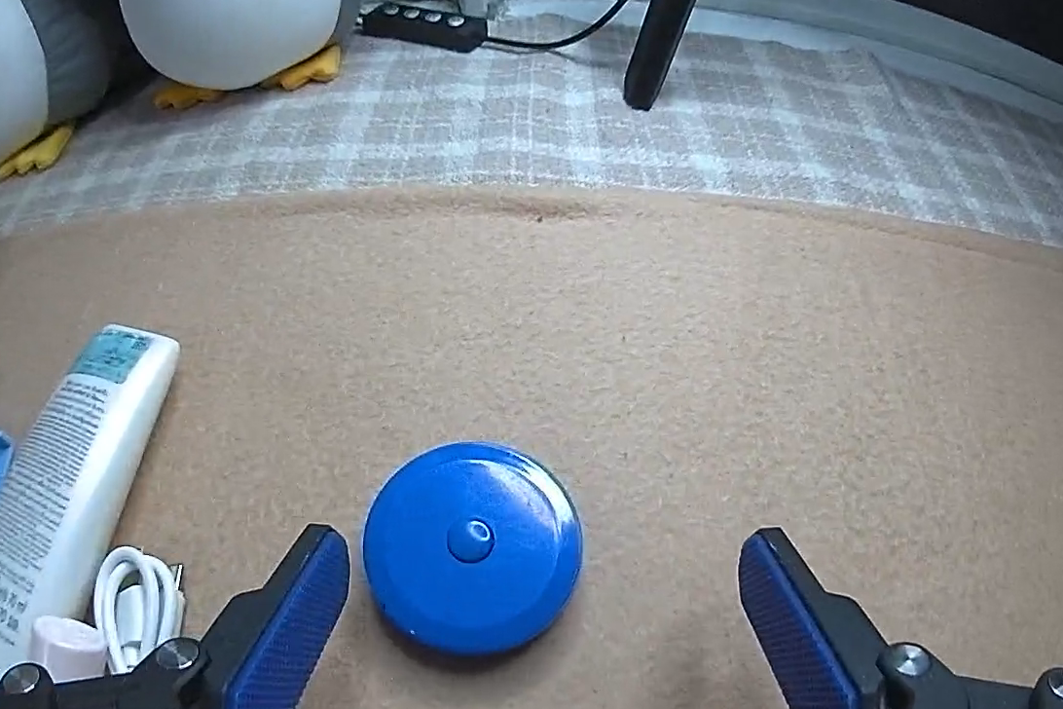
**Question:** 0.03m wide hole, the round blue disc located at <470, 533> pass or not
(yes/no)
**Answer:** no

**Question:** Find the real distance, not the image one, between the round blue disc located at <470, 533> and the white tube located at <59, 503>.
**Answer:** About 0.110m apart.

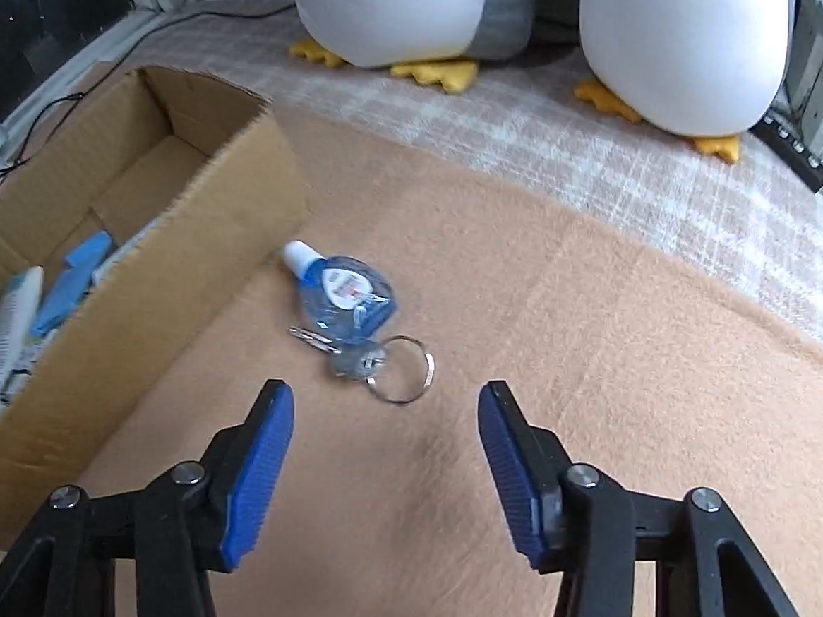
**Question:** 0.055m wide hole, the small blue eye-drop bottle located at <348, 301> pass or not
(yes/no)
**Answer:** yes

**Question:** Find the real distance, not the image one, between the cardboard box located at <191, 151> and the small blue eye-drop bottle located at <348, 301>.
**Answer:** About 0.172m apart.

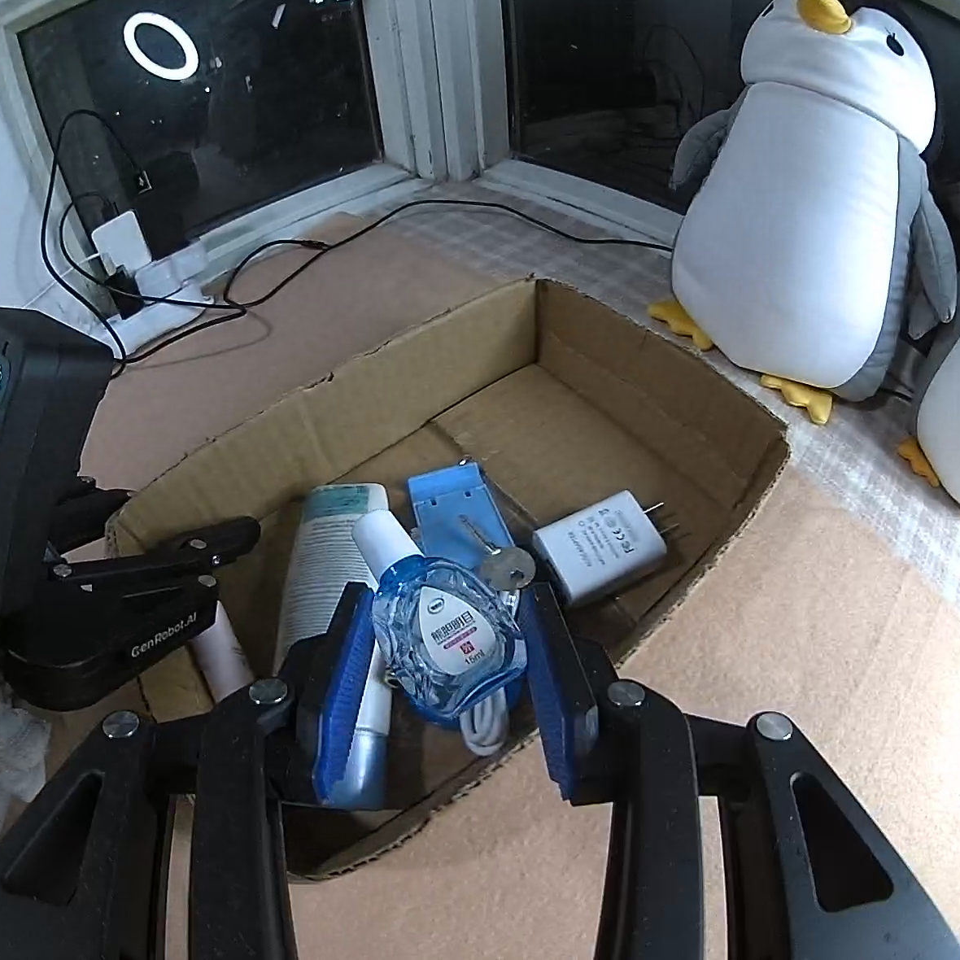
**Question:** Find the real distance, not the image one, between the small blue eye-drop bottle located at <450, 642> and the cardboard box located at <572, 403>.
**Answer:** About 0.208m apart.

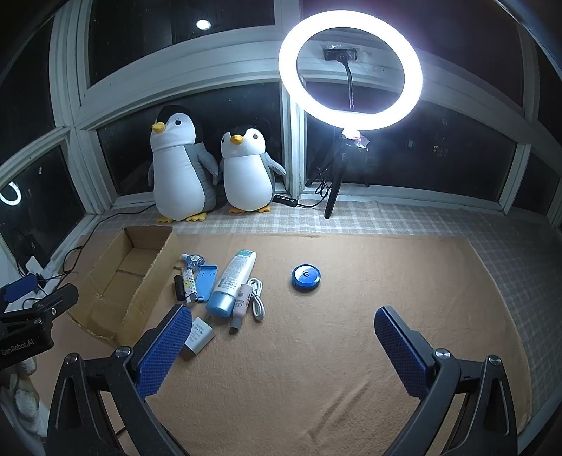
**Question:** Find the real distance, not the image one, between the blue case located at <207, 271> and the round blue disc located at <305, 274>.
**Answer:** About 0.184m apart.

